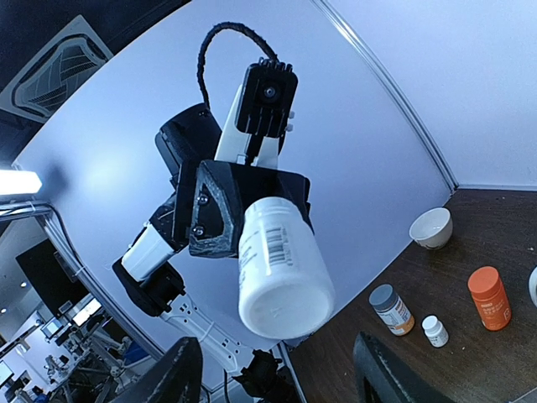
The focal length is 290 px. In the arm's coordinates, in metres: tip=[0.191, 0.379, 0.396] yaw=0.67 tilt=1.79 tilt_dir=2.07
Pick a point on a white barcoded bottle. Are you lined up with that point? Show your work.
White barcoded bottle: pixel (286, 289)
Where the gripper would land, going straight down: (277, 352)
Gap right in the image: about 0.020 m
Gap up in the image: about -0.006 m, after correcting for the viewing angle (in raw pixels, the point is above the landing spot)
Image right, in the arm's axes = (cos(yaw), sin(yaw)) = (cos(0.67), sin(0.67)) = (0.784, 0.621)
Image up, in the arm's axes = (-sin(yaw), cos(yaw)) = (-0.621, 0.784)
Move = gap right * image right + gap up * image up = 0.020 * (0.784, 0.621) + (-0.006) * (-0.621, 0.784) = (0.019, 0.008) m
Target = tip + move = (0.191, 0.379) + (0.019, 0.008) = (0.210, 0.387) m
Distance to move = sqrt(0.019^2 + 0.008^2) = 0.021 m
Lined up (within 0.02 m)? 0.021 >= 0.02, so no
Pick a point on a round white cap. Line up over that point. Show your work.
Round white cap: pixel (431, 325)
Where the gripper would land, going straight down: (277, 352)
Gap right in the image: about 0.085 m
Gap up in the image: about 0.277 m
Image right, in the arm's axes = (cos(yaw), sin(yaw)) = (cos(0.67), sin(0.67)) = (0.784, 0.621)
Image up, in the arm's axes = (-sin(yaw), cos(yaw)) = (-0.621, 0.784)
Move = gap right * image right + gap up * image up = 0.085 * (0.784, 0.621) + 0.277 * (-0.621, 0.784) = (-0.105, 0.270) m
Target = tip + move = (0.191, 0.379) + (-0.105, 0.270) = (0.086, 0.649) m
Distance to move = sqrt((-0.105)^2 + 0.270^2) = 0.290 m
Lined up already (within 0.02 m)? 0.290 >= 0.02, so no
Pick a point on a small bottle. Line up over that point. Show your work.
Small bottle: pixel (387, 302)
Where the gripper would land, going straight down: (277, 352)
Gap right in the image: about 0.047 m
Gap up in the image: about 0.353 m
Image right, in the arm's axes = (cos(yaw), sin(yaw)) = (cos(0.67), sin(0.67)) = (0.784, 0.621)
Image up, in the arm's axes = (-sin(yaw), cos(yaw)) = (-0.621, 0.784)
Move = gap right * image right + gap up * image up = 0.047 * (0.784, 0.621) + 0.353 * (-0.621, 0.784) = (-0.182, 0.306) m
Target = tip + move = (0.191, 0.379) + (-0.182, 0.306) = (0.009, 0.685) m
Distance to move = sqrt((-0.182)^2 + 0.306^2) = 0.356 m
Lined up already (within 0.02 m)? 0.356 >= 0.02, so no
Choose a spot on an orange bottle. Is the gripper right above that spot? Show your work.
Orange bottle: pixel (485, 285)
Where the gripper would land, going straight down: (277, 352)
Gap right in the image: about 0.178 m
Gap up in the image: about 0.220 m
Image right, in the arm's axes = (cos(yaw), sin(yaw)) = (cos(0.67), sin(0.67)) = (0.784, 0.621)
Image up, in the arm's axes = (-sin(yaw), cos(yaw)) = (-0.621, 0.784)
Move = gap right * image right + gap up * image up = 0.178 * (0.784, 0.621) + 0.220 * (-0.621, 0.784) = (0.003, 0.283) m
Target = tip + move = (0.191, 0.379) + (0.003, 0.283) = (0.194, 0.662) m
Distance to move = sqrt(0.003^2 + 0.283^2) = 0.283 m
Lined up (within 0.02 m)? 0.283 >= 0.02, so no
